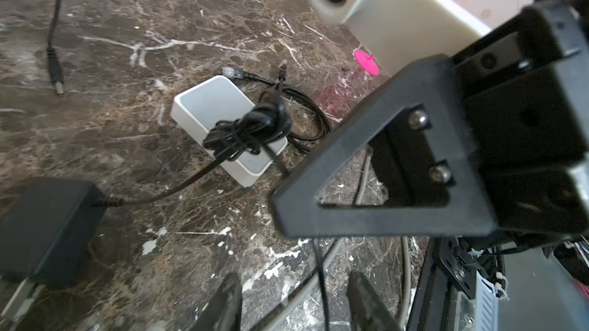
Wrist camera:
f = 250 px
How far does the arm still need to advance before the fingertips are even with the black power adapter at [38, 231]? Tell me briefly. Close to 1.5 inches.
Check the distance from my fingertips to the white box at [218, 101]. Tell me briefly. That's about 7.7 inches.
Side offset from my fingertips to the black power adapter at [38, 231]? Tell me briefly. Probably 5.3 inches to the left.
